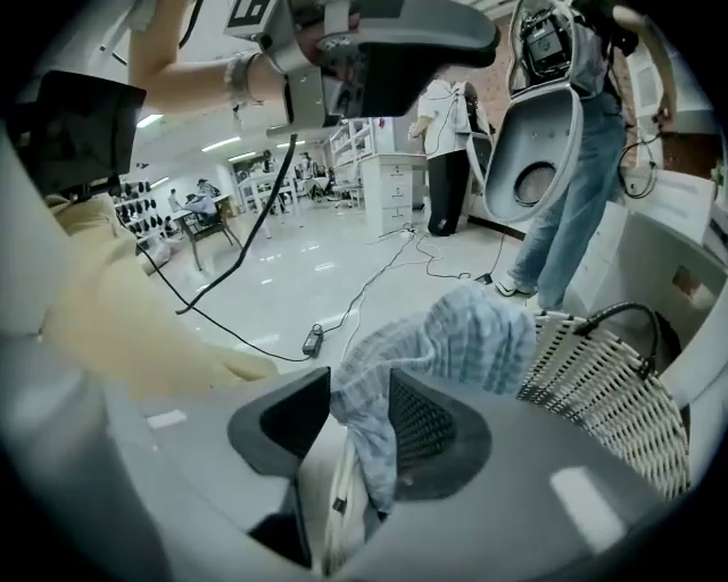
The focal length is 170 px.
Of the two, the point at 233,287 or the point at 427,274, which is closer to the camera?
the point at 427,274

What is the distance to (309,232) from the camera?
215.0 cm

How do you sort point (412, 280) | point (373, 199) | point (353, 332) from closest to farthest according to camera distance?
point (353, 332), point (412, 280), point (373, 199)

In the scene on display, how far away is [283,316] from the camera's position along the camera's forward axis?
2.870 feet

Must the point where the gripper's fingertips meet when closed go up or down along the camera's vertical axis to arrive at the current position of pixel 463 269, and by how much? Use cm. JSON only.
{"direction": "up", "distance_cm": 15.3}

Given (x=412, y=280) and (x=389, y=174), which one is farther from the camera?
(x=389, y=174)

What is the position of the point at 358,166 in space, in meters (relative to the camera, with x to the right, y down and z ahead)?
(0.027, -2.520, 3.243)

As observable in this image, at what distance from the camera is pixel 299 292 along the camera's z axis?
3.433 feet

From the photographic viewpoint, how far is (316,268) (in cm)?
128.3

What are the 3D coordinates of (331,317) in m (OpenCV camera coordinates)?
(-0.128, 0.160, 0.834)

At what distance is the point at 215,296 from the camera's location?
1.122 metres

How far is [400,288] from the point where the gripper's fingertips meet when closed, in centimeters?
88.8

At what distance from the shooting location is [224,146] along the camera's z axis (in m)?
3.559

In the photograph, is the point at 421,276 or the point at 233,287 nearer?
the point at 421,276

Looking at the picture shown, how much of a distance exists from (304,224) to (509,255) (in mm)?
2661

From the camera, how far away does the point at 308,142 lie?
451.0 centimetres

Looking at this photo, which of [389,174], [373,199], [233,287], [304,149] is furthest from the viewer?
[304,149]

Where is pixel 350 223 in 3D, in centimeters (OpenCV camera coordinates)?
(-9.3, -85.6, 230.8)

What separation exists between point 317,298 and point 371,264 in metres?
0.477

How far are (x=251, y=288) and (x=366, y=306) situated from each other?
34.59 inches

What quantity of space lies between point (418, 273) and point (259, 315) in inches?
38.76

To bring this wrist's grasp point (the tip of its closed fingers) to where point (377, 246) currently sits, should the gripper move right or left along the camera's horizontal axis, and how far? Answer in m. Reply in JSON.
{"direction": "right", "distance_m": 0.180}

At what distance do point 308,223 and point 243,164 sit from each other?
422.3 cm

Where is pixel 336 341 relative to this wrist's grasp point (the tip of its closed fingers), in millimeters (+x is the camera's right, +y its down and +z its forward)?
(-84, 185, 597)

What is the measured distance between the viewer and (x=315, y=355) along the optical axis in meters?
0.652

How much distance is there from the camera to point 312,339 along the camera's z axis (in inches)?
26.66

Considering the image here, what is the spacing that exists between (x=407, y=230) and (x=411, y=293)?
104.0 centimetres
